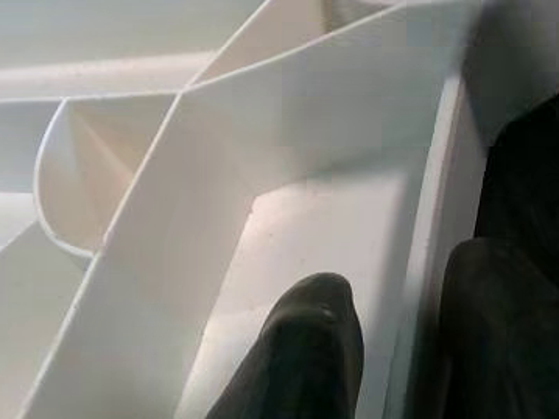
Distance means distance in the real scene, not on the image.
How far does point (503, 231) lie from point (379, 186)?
3.1cm

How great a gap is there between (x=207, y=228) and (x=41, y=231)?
0.123 ft

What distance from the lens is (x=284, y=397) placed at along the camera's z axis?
0.216 feet

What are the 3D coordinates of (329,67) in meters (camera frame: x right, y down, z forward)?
(0.010, -0.029, 0.129)

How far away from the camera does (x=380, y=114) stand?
137 millimetres

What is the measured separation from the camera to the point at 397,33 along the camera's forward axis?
0.391ft

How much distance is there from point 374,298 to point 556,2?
69mm

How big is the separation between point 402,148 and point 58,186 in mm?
78

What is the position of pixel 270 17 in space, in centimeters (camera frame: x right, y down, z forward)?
(-0.2, -4.4, 14.7)

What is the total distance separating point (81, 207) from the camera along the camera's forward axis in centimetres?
14.8

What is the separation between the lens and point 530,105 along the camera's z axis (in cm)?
13.9

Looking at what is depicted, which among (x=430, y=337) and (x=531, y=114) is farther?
(x=531, y=114)

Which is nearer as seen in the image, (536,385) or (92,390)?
(536,385)

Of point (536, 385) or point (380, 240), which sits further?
point (380, 240)

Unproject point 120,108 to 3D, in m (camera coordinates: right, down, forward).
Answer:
(-0.037, -0.024, 0.153)

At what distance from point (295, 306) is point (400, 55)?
64mm

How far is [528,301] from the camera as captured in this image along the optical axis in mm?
72

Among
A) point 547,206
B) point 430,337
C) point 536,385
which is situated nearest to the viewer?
point 536,385

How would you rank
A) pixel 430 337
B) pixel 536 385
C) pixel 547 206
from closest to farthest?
pixel 536 385, pixel 430 337, pixel 547 206

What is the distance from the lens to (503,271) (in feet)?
0.260

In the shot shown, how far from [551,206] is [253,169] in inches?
2.78

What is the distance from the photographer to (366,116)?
138 mm

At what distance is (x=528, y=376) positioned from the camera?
0.203 ft
